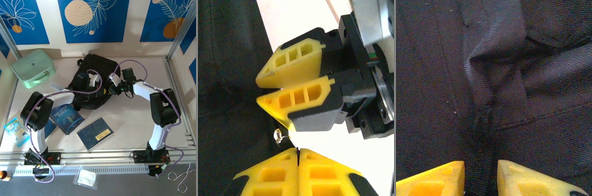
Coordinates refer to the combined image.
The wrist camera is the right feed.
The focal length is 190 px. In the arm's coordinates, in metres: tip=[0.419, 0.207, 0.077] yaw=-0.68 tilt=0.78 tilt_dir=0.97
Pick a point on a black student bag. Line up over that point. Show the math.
Black student bag: at (397, 57)
Where the gripper would land: (484, 169)
Gap right in the image ≈ -0.064 m
Gap up in the image ≈ 0.076 m
Image right, in the arm's axes = (cos(yaw), sin(yaw)) = (cos(-0.68), sin(-0.68)) = (0.778, -0.629)
Image up, in the arm's axes = (-sin(yaw), cos(yaw)) = (0.629, 0.778)
Move = gap right · image right + gap up · image up = -0.064 · (0.778, -0.629) + 0.076 · (0.629, 0.778) = (-0.002, 0.099) m
Target = tip + move = (0.419, 0.207) + (-0.002, 0.099) = (0.417, 0.306) m
Distance to move = √((-0.002)² + 0.099²) = 0.099 m
Lined up already (within 0.02 m)? 0.099 ≥ 0.02, so no
